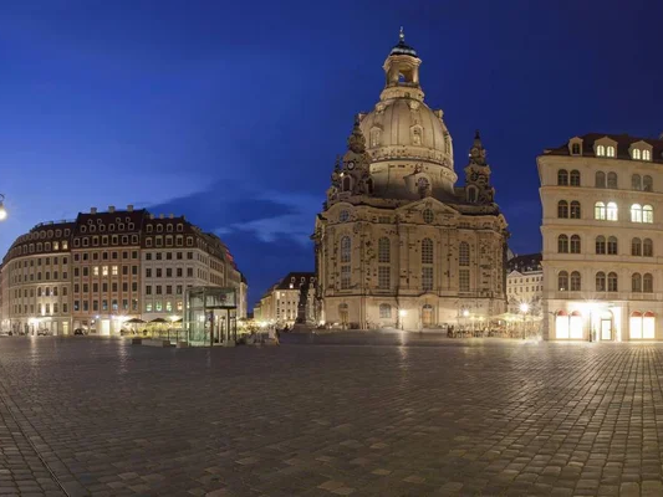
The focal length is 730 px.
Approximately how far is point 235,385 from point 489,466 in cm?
1116

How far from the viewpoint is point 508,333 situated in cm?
7311

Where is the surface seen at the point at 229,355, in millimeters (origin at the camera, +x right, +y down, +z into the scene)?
(-5044, 5321, 35985)

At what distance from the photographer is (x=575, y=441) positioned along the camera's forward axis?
10.8m

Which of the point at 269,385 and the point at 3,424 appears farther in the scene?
the point at 269,385

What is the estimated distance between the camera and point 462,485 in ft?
26.8

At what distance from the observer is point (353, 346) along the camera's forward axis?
55518 millimetres

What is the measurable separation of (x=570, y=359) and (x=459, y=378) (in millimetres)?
11219

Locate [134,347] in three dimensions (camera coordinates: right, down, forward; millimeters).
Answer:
(-13687, 6888, 50623)

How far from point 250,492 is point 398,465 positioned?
2124mm

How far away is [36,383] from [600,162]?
170ft

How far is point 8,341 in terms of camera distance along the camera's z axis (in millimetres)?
74564

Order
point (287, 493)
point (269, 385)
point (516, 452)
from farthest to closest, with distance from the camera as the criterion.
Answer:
1. point (269, 385)
2. point (516, 452)
3. point (287, 493)

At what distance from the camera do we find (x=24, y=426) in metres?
12.3

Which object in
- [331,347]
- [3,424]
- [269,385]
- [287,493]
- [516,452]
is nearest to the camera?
[287,493]

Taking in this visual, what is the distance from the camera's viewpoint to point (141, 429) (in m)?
11.9

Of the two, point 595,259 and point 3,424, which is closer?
point 3,424

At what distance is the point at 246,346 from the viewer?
50.7 meters

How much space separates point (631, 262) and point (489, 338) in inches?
610

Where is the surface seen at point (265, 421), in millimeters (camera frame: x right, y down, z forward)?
(-1145, 3012, 12638)

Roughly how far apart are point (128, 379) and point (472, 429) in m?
12.7

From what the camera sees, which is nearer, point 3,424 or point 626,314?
point 3,424

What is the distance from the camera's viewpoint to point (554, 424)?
12403 mm
